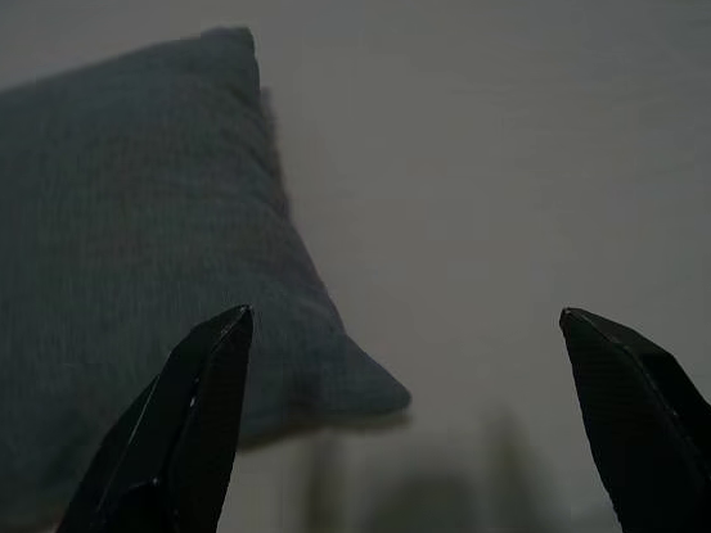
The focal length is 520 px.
Distance from the spot at (430, 144) to the spot at (414, 247)? Use millimetres. Reply in plain English. 89 millimetres or so.
Please report the distance between the lens and the spot at (414, 247). Use millimetres. Reply in plain English. The spot at (414, 247) sits about 282 millimetres away.
How much farther from the camera is the spot at (430, 144) than the spot at (48, 470)? Use millimetres. Reply in plain English. by 156 millimetres
What is the distance between the camera and the spot at (531, 256)? Use millimetres. Reply in plain English. It's roughly 268 millimetres from the lens.
